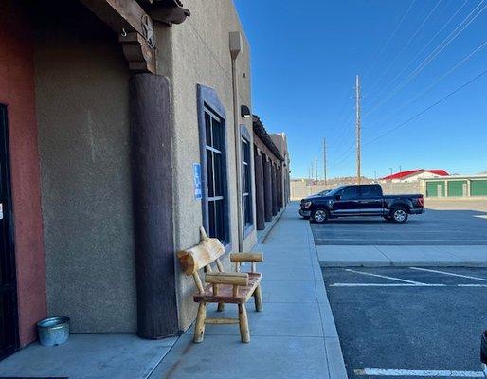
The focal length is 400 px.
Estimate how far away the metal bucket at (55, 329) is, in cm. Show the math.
Opposite edges: (37, 330), (69, 330)
True size ≈ 33.2 cm
Apparent size = 69 - 37 = 32 px
Distance = focal length × true size / apparent size = 400 × 33.2 / 32 = 415.0 cm
